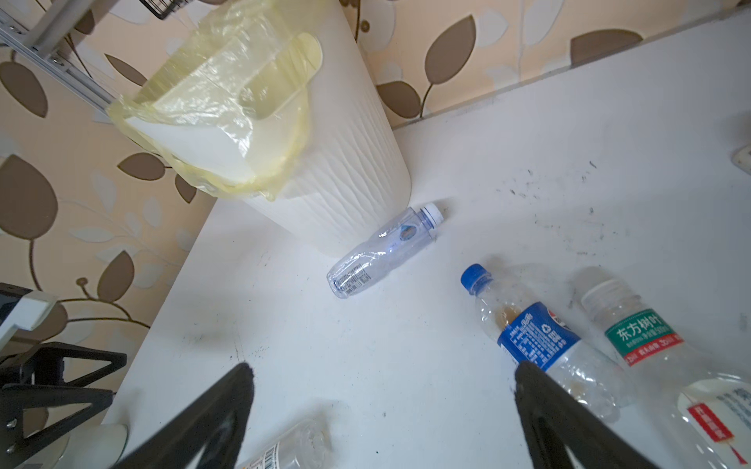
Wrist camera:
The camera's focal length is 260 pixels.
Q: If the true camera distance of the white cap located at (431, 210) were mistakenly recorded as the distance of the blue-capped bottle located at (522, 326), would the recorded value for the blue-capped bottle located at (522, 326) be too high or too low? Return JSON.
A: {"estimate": "too high"}
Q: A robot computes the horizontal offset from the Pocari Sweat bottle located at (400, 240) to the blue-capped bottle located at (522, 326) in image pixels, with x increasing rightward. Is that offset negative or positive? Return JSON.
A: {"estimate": "positive"}
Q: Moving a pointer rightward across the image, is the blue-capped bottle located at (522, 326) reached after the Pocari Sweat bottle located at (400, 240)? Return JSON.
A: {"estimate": "yes"}
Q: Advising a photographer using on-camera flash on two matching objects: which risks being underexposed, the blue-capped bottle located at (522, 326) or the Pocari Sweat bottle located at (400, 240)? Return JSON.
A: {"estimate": "the Pocari Sweat bottle"}
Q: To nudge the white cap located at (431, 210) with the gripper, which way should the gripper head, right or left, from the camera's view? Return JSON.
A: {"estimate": "right"}
